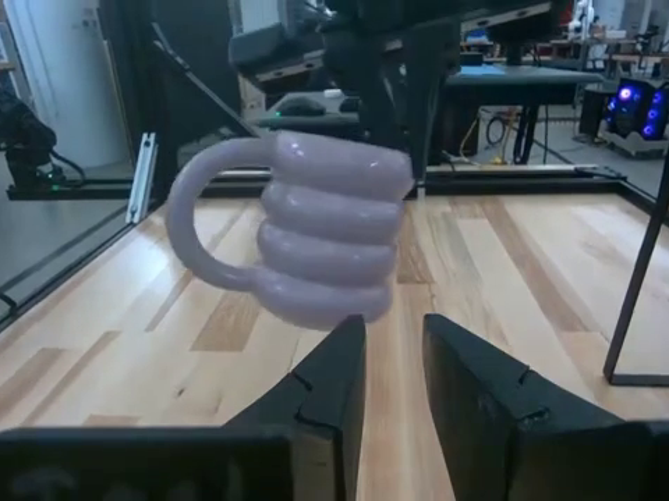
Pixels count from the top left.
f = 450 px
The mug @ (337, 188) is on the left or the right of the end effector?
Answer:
Left, as far as I can tell.
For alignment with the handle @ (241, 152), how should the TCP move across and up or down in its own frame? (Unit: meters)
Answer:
Go 0.064 meters left and 0.024 meters up.
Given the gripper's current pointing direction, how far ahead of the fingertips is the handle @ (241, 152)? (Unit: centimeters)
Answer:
12.9 centimeters.
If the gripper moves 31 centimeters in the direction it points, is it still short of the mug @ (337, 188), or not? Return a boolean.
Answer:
false
